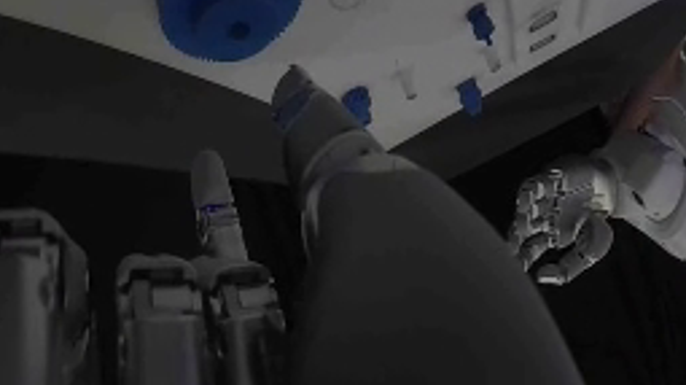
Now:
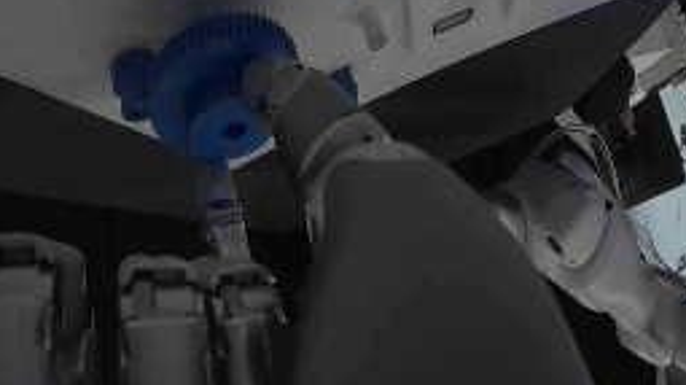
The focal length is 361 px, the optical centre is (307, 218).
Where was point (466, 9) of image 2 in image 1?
[551, 35]
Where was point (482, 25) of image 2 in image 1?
[563, 39]
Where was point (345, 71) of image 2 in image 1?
[469, 81]
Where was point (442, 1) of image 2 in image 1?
[535, 35]
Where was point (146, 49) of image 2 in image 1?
[363, 86]
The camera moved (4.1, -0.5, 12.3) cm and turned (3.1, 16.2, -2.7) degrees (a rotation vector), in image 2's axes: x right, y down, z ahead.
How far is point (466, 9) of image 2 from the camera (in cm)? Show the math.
In image 1: (551, 35)
Lens distortion: too large to triangulate
Estimated depth: about 18.1 cm
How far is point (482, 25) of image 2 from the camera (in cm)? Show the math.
In image 1: (563, 39)
Lens distortion: too large to triangulate
Estimated depth: about 20.9 cm
